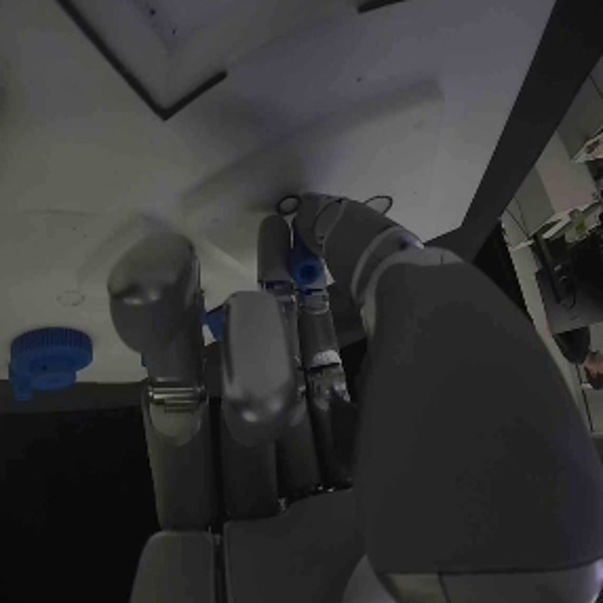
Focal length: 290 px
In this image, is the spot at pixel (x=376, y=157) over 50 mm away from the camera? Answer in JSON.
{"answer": true}
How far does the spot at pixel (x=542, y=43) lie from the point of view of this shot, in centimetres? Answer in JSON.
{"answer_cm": 7.1}
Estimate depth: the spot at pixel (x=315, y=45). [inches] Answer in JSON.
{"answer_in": 2.9}
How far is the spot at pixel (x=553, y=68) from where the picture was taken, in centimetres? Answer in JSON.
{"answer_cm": 8.2}
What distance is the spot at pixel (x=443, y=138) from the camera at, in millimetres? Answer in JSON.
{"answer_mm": 118}
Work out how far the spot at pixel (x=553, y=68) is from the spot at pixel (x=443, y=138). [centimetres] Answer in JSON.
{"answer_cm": 6.6}
